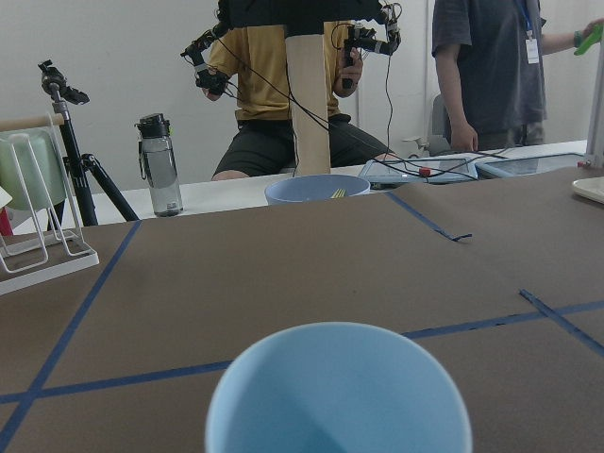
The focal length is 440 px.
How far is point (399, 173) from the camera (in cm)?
114.4
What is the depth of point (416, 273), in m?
0.45
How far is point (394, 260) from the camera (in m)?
0.48
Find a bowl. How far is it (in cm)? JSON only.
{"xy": [298, 189], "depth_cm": 89.1}
